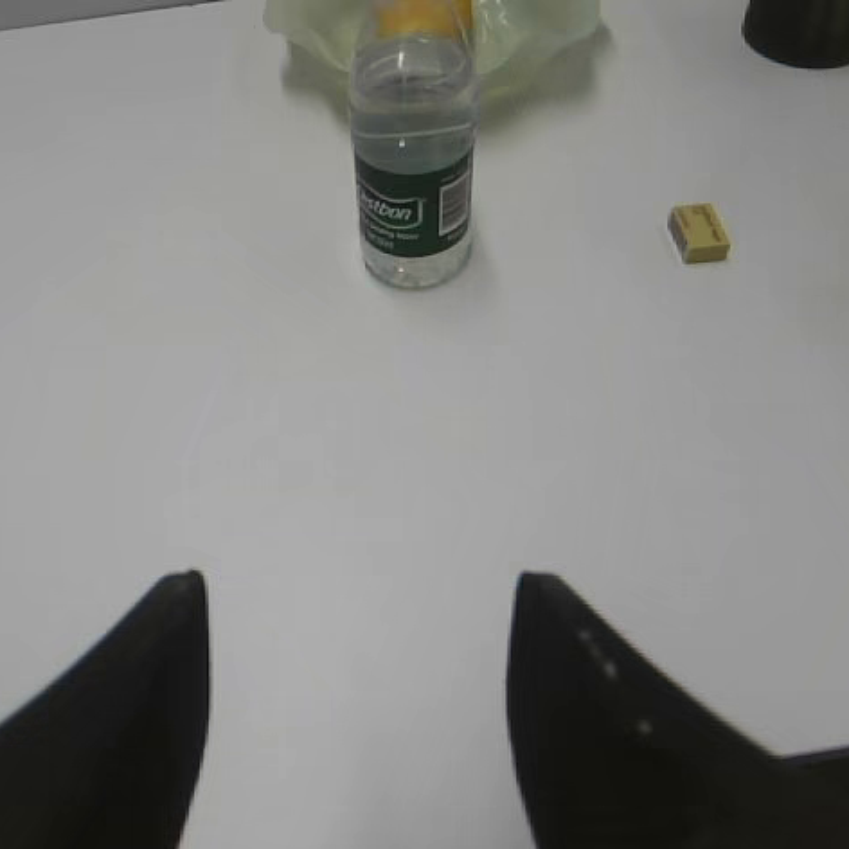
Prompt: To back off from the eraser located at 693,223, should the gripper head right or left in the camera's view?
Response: left

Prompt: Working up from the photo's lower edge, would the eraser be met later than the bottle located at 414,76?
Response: no

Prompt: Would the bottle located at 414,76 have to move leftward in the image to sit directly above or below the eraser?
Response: no

